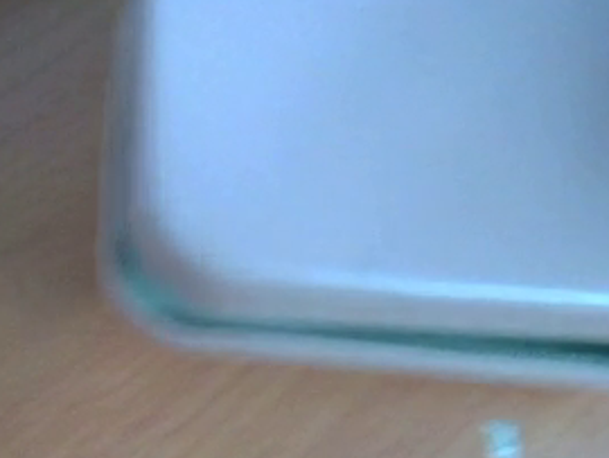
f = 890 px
Can you estimate how far the surface at 30,362 is from the surface at 104,57? -> 0.074 meters
Is the separation between the surface at 64,68 and the camera under 0.36 meters? -> yes
Depth reading at the surface at 389,127? -> 0.141 meters
What's the difference between how far the surface at 104,57 is and how far the surface at 30,362 is from the camera? -> 0.028 meters
